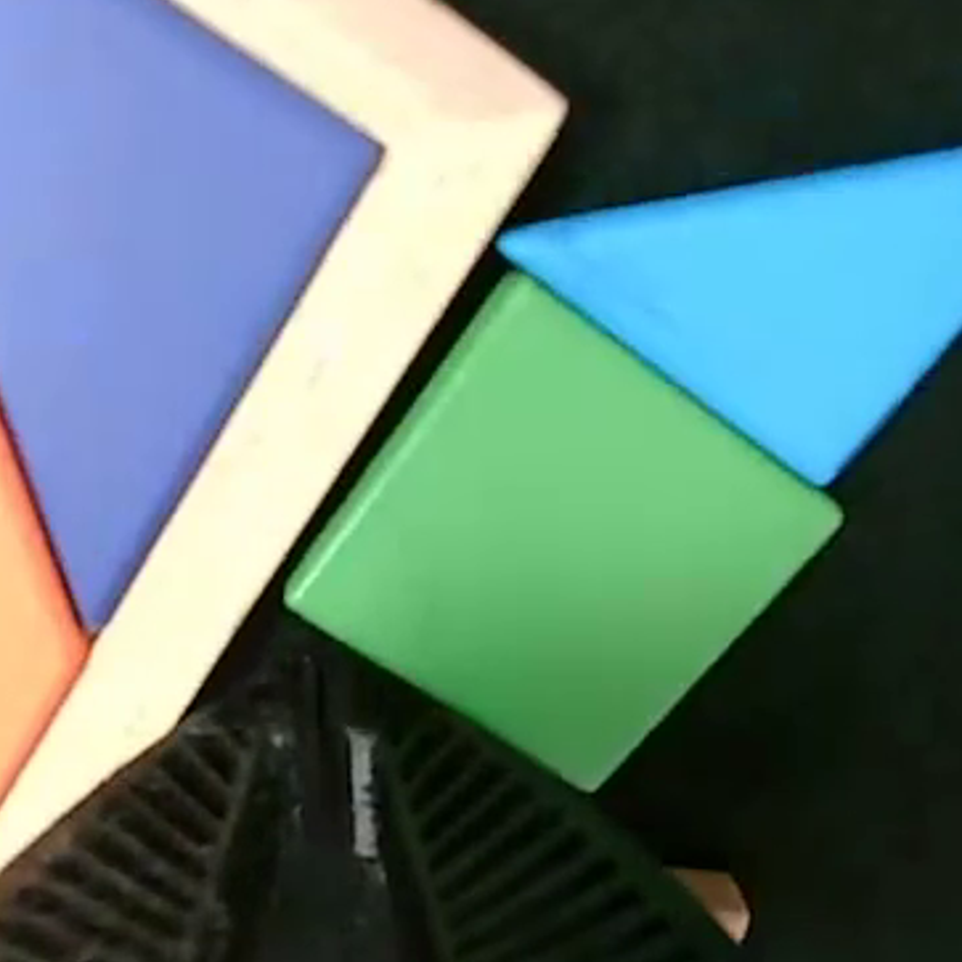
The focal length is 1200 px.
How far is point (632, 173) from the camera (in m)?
0.10
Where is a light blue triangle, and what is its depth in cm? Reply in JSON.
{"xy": [817, 279], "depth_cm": 10.1}
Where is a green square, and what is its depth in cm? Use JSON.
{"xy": [565, 531], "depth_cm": 11.0}
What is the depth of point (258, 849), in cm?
10.7
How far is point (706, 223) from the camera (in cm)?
10.0
